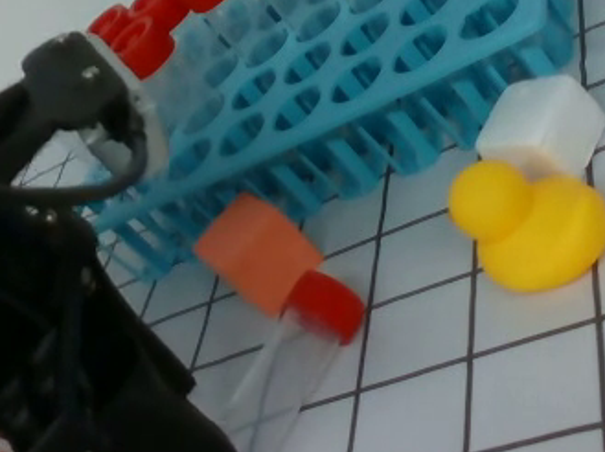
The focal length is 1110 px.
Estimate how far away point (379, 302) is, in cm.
42.0
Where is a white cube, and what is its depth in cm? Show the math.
Location: (539, 127)
Edges: (495, 103), (594, 148)
Span in the image = √((594 - 495)² + (148 - 103)²) = 109 px
True span ≈ 3.8 cm
Depth = focal length · true span / span in the image = 1110 · 3.8 / 109 = 38.7 cm
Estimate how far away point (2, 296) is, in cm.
32.0
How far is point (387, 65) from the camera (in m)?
0.443
